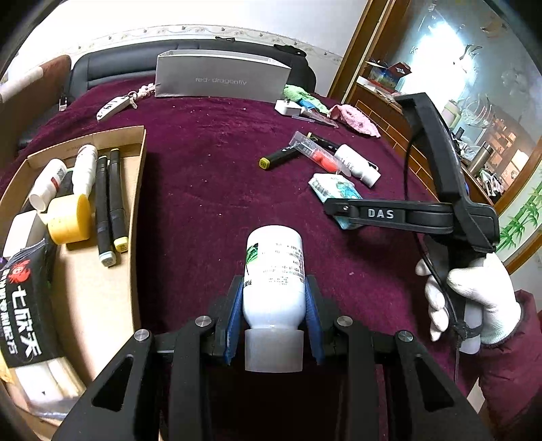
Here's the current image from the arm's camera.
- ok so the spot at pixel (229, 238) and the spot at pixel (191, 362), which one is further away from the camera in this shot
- the spot at pixel (229, 238)
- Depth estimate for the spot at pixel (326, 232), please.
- About 22.0 cm from the camera.
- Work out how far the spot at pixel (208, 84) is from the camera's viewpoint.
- Looks like 34.6 cm.
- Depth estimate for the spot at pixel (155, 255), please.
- 15.1 cm or so.
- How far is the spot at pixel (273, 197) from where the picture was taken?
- The camera is 23.1 cm from the spot at pixel (273, 197).
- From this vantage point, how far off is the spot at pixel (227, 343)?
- Maybe 6.9 cm.
